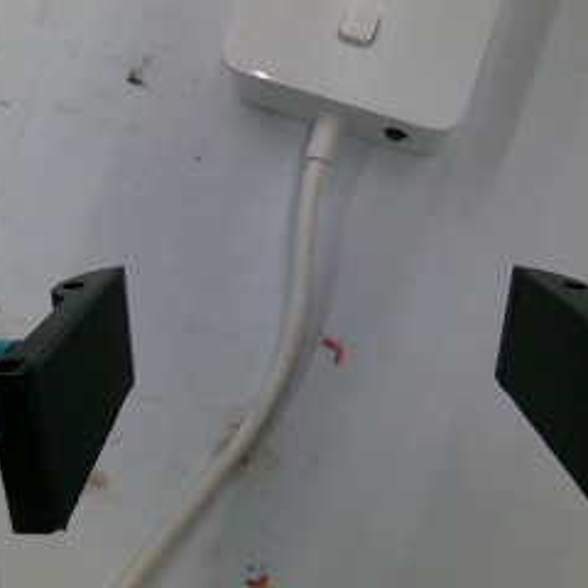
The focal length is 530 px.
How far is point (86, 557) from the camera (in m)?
0.218
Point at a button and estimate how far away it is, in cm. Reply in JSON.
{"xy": [358, 28], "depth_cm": 18.0}
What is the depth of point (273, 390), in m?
0.208
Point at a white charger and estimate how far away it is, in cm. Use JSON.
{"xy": [376, 62], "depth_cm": 18.0}
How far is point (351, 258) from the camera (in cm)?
20.9
